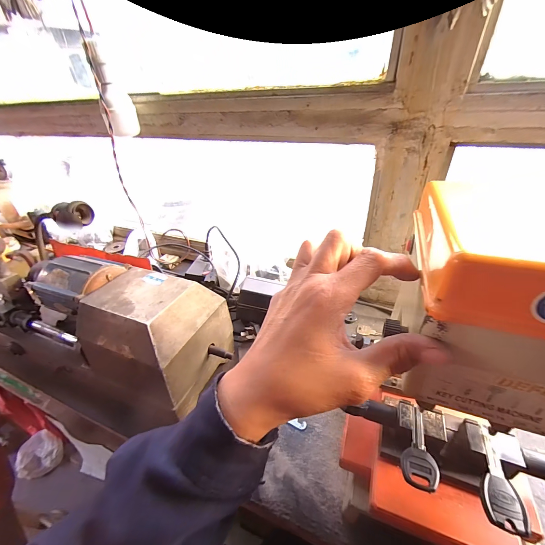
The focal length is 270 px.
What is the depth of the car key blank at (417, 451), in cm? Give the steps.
Edge pixels: (412, 406), (436, 488)
True size ≈ 7.2 cm
Size in the image = √((436 − 412)² + (488 − 406)²) = 85 px
Distance from the camera = focal length × true size ÷ size in the image = 270 × 7.2 ÷ 85 = 22.9 cm
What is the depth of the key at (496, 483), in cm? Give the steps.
Edge pixels: (481, 429), (530, 536)
True size ≈ 9.1 cm
Size in the image = √((530 − 481)² + (536 − 429)²) = 118 px
Distance from the camera = focal length × true size ÷ size in the image = 270 × 9.1 ÷ 118 = 20.8 cm
